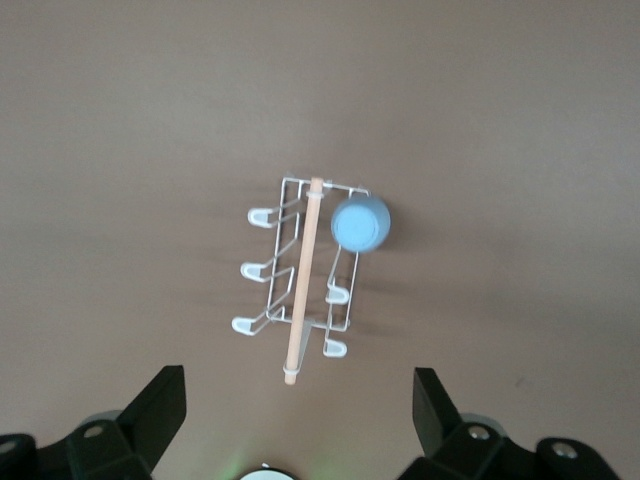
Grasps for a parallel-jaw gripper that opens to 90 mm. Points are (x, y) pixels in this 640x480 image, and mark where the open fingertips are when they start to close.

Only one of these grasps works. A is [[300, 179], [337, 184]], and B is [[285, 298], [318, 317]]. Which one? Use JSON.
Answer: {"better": "B", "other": "off_balance"}

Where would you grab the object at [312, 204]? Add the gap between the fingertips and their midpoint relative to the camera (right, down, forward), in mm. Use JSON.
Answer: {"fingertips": [[291, 278], [319, 282]], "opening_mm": 34, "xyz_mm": [-22, 44, 477]}

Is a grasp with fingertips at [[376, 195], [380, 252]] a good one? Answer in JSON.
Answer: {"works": true}

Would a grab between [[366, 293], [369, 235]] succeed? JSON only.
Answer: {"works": false, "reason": "finger_hits_object"}

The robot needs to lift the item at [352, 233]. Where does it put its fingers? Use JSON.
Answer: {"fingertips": [[335, 248], [381, 198]]}

